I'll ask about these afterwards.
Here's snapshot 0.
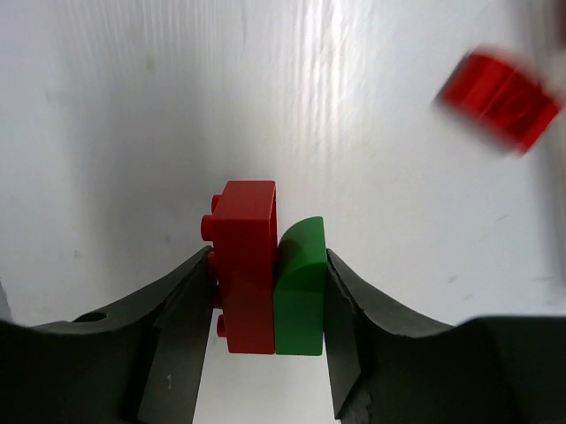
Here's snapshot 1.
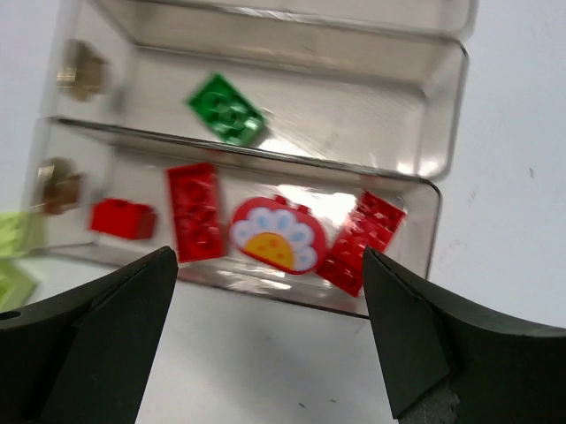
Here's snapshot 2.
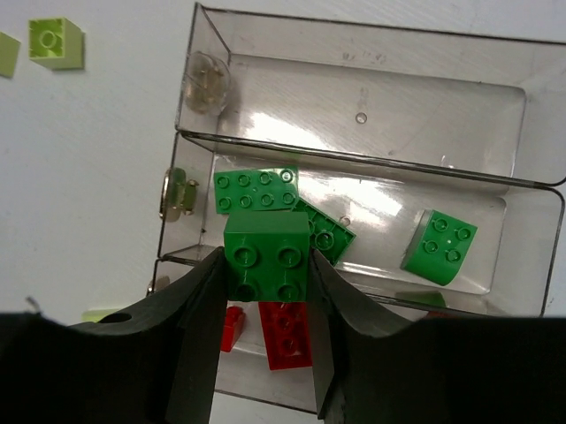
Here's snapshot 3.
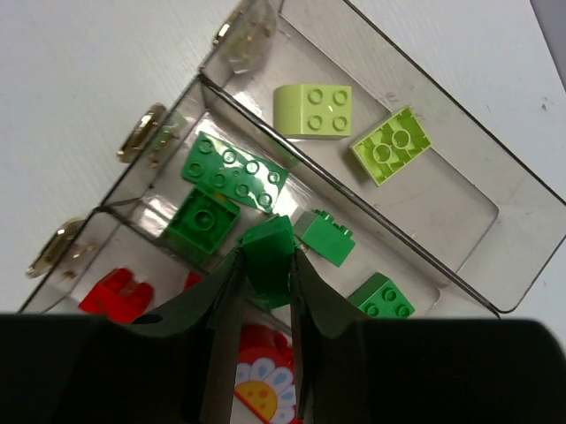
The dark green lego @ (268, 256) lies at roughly 13 cm from the camera.
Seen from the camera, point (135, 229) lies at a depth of 17 cm.
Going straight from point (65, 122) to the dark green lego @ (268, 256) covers 17 cm.
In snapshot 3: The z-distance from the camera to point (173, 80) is 22 cm.
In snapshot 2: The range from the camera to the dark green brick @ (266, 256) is 13 cm.
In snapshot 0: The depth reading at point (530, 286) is 26 cm.
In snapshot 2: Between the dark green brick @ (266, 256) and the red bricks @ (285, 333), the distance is 13 cm.
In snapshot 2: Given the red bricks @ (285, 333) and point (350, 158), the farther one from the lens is the red bricks @ (285, 333).
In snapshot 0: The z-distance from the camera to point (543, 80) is 19 cm.
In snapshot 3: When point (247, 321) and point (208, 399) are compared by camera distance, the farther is point (247, 321).
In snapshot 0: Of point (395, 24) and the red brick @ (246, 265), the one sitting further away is point (395, 24).
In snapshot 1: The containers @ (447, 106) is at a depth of 21 cm.
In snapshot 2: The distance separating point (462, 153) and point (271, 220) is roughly 18 cm.
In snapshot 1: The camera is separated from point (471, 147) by 24 cm.
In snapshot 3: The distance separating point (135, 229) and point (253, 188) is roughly 8 cm.
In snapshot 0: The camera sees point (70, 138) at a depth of 19 cm.
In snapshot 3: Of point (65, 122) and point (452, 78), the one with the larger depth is point (452, 78).
